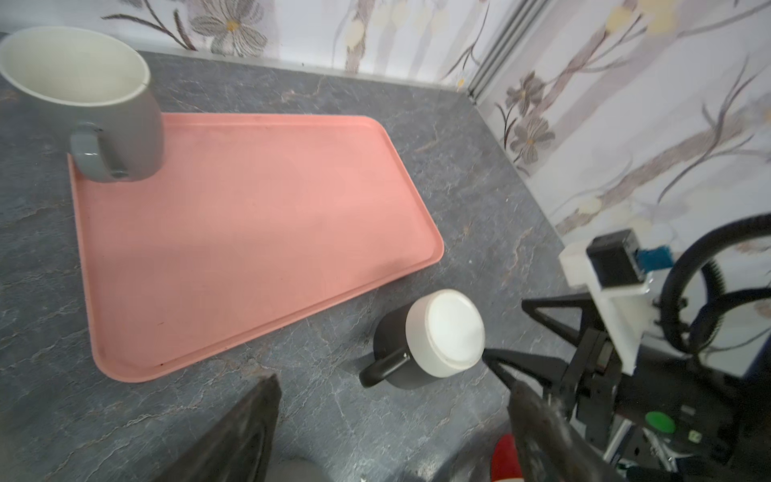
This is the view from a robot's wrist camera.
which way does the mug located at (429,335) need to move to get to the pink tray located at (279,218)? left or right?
Left.

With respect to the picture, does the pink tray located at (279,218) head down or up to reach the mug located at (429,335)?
Down.

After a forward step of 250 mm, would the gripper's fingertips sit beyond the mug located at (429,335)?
Yep.

